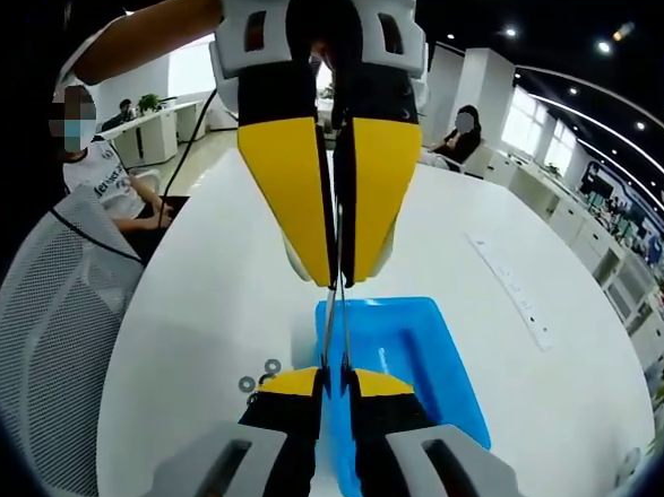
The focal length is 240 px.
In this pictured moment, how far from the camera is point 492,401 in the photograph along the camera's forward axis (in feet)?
0.594

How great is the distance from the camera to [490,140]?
11.415 feet

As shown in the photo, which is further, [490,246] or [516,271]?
[490,246]

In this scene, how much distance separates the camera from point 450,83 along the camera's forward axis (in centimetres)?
324.8

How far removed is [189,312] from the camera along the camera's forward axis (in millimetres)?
232

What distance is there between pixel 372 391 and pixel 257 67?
118 millimetres

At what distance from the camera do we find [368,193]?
0.063 m

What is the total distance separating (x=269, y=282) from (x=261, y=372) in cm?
11.6

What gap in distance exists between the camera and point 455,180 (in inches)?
30.05

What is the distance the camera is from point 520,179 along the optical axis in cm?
219.1

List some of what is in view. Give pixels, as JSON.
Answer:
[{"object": "tweezers", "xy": [329, 319]}]

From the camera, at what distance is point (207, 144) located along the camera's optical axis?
331.6 centimetres

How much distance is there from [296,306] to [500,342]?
275 mm

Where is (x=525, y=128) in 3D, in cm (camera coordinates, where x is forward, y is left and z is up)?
(335.5, -405.2, 266.5)

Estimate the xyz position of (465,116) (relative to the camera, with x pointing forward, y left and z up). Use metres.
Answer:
(1.675, -1.179, 1.210)

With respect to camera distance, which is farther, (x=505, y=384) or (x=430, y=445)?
(x=505, y=384)

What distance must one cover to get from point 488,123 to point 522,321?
15.120 feet

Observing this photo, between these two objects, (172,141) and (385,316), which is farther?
(172,141)
